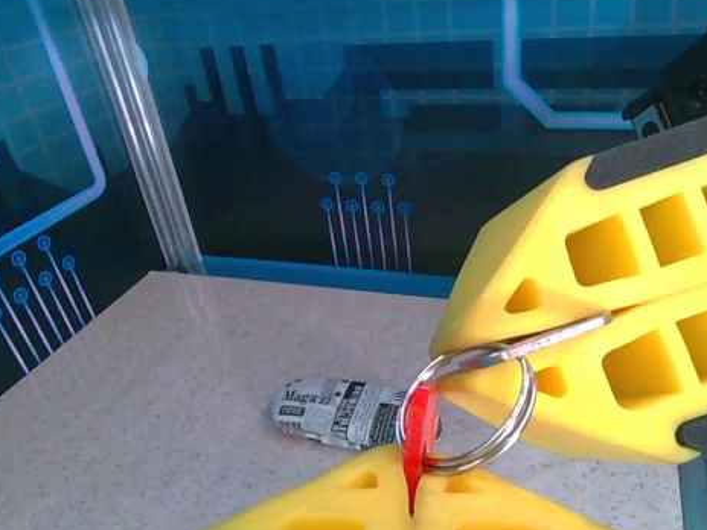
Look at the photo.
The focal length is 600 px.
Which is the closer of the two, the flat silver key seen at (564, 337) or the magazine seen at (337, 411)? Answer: The flat silver key is closer.
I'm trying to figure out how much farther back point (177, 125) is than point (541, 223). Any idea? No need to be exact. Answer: About 74 centimeters further away.
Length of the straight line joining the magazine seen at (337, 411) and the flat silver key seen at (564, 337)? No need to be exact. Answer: I'd say 47 centimeters.
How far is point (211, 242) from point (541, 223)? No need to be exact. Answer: My estimate is 87 centimeters.
